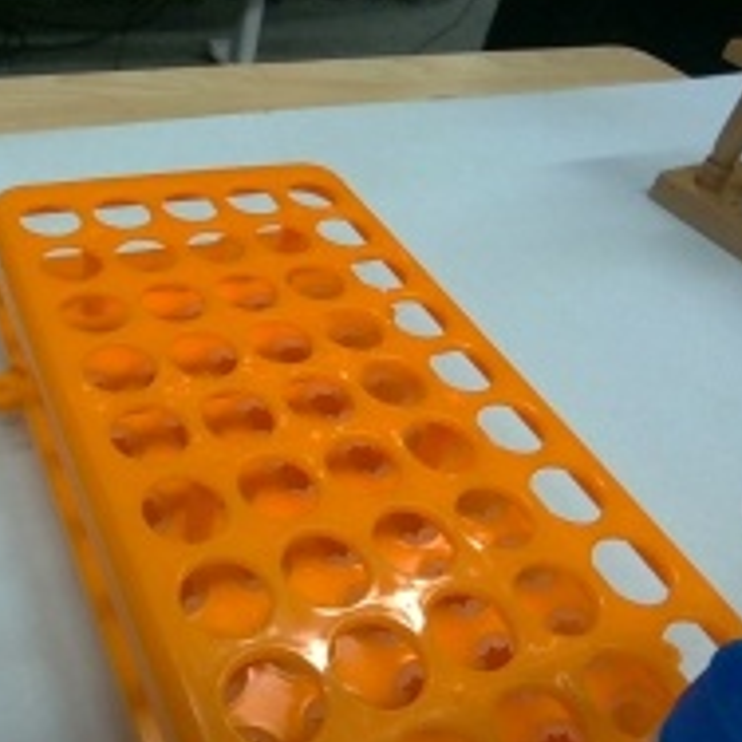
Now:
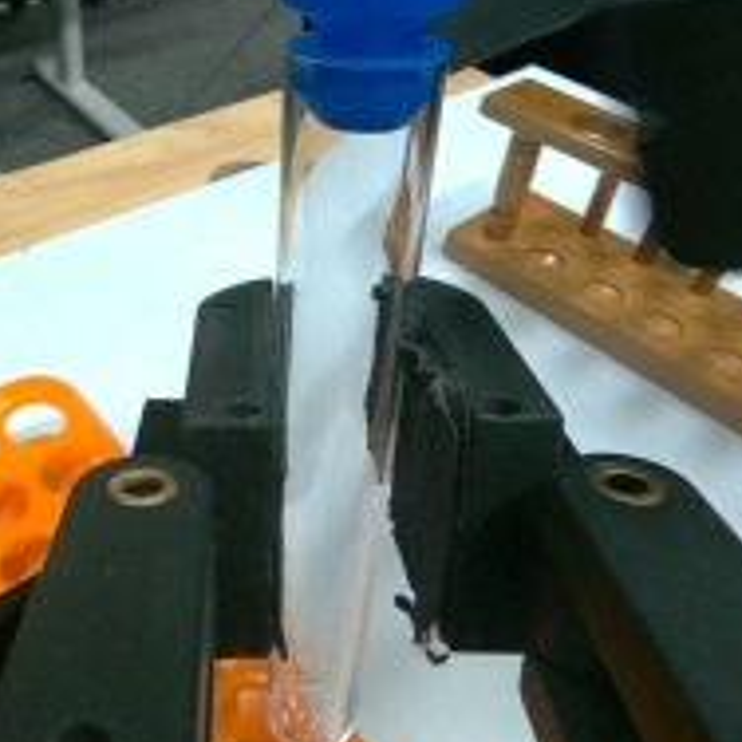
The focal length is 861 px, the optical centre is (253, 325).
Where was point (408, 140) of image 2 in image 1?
moved
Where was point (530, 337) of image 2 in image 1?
[729, 274]
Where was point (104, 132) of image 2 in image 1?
hidden
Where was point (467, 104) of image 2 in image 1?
[677, 90]
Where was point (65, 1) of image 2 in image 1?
out of view
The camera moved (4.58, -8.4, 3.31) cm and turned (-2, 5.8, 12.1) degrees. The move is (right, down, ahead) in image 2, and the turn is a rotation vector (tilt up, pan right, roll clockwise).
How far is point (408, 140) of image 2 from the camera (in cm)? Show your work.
Match in image 1: it moved, so can't triangulate
Depth ≈ 6.6 cm
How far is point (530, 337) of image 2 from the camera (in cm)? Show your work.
Match in image 1: (729, 274)
Lens distortion: small
With the camera's turn undone = (729, 274) rotated by (2, -5.8, -12.1) degrees = (600, 161)
Disparity in y = 161 − 337 = -176 px
Pixels from centre = 161 − 325 = -164 px
Depth = (focal length × move down − pixels from centre × move ahead) ÷ disparity = (861 × (-8.4) − (-164) × 3.31) ÷ (-176) = (-7232.4 − (-542.84)) ÷ (-176) = -6689.56 ÷ (-176) = 38.0 cm
